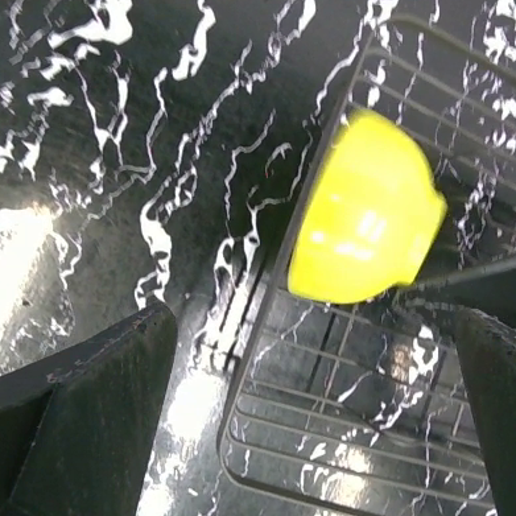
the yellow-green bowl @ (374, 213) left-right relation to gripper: right
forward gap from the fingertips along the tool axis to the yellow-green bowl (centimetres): 9.6
